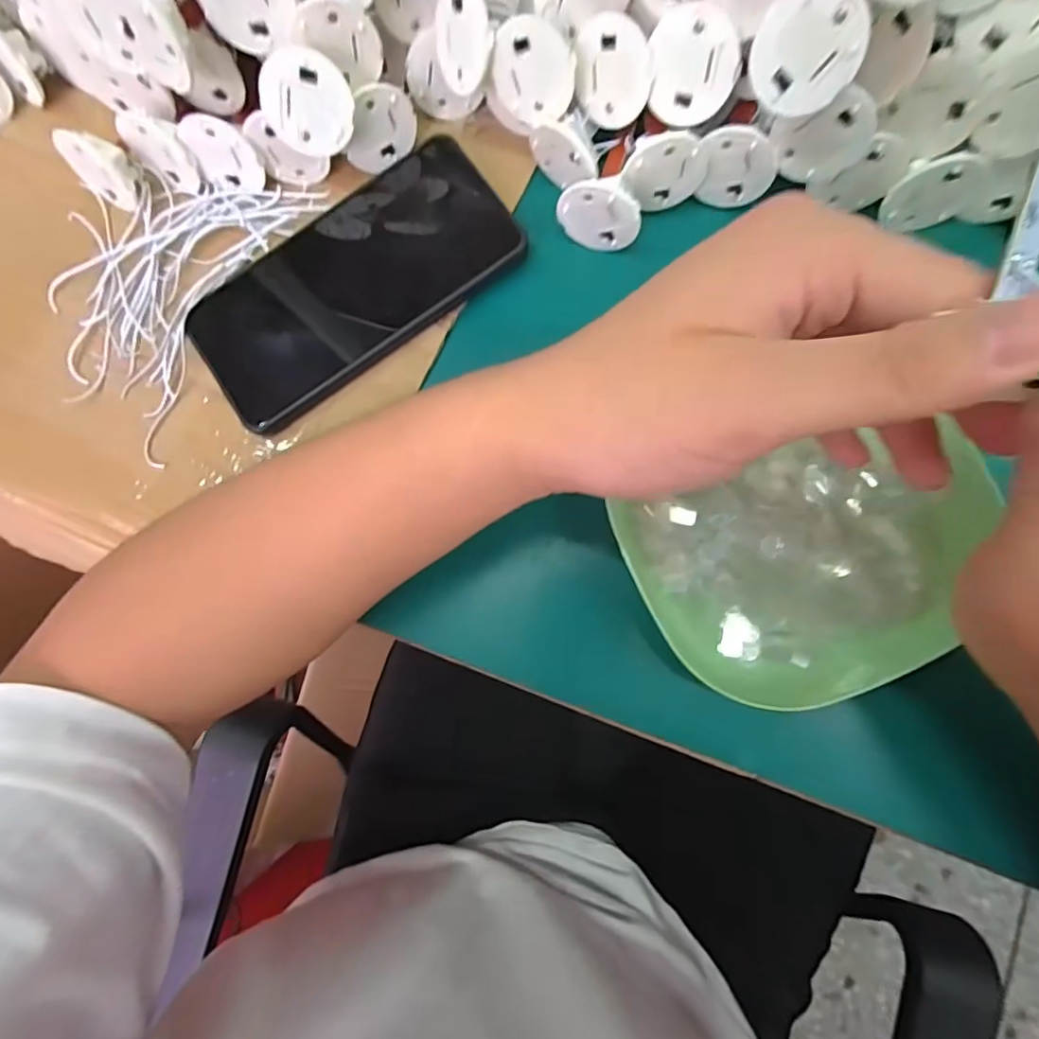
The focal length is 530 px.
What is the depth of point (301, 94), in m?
0.234
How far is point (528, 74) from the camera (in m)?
0.231
